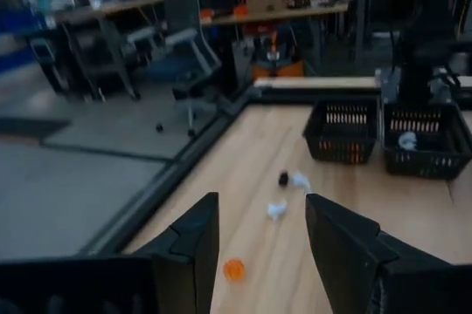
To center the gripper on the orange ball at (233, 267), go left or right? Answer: left
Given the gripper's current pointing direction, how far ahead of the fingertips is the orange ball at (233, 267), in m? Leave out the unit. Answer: 0.158
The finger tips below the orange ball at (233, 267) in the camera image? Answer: no
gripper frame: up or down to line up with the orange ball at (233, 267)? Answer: down
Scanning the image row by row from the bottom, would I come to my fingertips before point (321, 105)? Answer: yes
